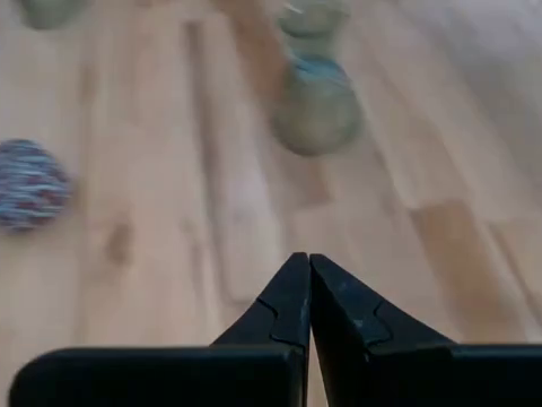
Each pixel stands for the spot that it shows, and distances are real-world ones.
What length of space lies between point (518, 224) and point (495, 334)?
0.234 feet

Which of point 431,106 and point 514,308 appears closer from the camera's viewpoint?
point 514,308

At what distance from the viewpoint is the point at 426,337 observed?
0.059 m

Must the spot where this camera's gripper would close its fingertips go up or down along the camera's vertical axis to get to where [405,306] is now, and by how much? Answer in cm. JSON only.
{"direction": "down", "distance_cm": 4.2}

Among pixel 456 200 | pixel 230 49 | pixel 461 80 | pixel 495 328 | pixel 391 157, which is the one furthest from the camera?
pixel 230 49

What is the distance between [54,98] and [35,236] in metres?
0.138

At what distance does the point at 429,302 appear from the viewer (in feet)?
0.700

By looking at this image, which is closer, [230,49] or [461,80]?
[461,80]

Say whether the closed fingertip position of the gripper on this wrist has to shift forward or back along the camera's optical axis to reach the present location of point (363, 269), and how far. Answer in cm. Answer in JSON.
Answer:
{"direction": "forward", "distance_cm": 11.9}

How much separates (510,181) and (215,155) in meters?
0.208

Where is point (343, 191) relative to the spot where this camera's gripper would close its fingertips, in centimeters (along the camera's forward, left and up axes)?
(14.5, -3.7, 2.7)

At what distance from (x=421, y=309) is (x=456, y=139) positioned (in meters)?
0.125

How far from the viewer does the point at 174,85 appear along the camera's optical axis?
0.323 meters

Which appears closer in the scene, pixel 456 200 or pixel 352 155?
pixel 456 200

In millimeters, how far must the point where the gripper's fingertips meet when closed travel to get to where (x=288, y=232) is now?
137

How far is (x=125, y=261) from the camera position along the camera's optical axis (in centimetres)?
25.4

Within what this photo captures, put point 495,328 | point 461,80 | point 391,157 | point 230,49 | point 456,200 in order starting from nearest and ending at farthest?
1. point 495,328
2. point 456,200
3. point 391,157
4. point 461,80
5. point 230,49

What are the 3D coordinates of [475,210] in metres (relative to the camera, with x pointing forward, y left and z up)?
(0.234, -0.132, -0.005)

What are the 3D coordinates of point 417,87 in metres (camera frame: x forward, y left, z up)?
(0.285, -0.115, 0.091)

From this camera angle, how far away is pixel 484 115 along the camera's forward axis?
0.264 metres

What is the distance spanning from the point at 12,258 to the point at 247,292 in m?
0.177

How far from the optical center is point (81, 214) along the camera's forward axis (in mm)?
277

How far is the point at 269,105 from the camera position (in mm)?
298

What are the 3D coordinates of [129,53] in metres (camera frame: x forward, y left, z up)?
(0.351, 0.134, 0.142)

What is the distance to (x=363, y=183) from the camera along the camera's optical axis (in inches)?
10.01

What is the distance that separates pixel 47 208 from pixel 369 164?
9.12 inches

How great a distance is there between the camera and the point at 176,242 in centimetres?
25.5
